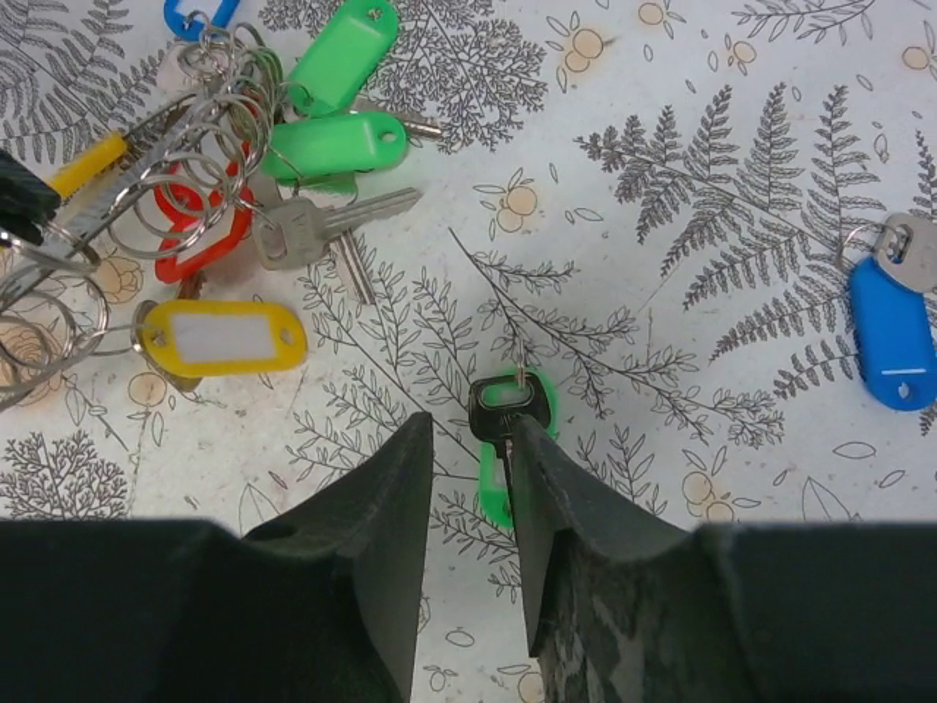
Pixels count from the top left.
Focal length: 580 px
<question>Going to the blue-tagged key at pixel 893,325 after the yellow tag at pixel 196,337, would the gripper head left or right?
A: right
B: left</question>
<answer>A</answer>
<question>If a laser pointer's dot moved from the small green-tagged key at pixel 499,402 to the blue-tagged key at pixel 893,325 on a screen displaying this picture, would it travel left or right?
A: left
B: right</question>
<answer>B</answer>
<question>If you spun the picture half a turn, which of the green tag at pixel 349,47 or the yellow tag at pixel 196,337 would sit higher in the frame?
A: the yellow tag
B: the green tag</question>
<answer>A</answer>
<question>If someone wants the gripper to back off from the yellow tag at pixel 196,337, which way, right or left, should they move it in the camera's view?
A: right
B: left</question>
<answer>A</answer>
